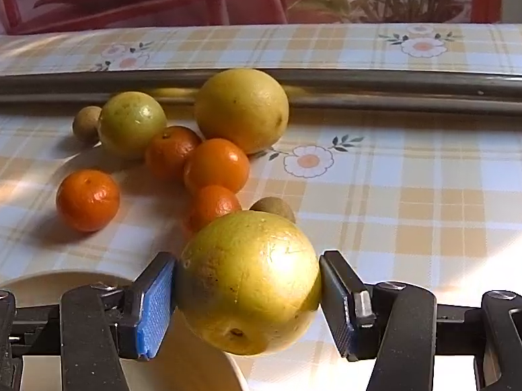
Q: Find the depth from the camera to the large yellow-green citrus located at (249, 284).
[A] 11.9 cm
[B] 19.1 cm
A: [A] 11.9 cm
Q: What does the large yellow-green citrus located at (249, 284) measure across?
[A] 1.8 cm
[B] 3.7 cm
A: [B] 3.7 cm
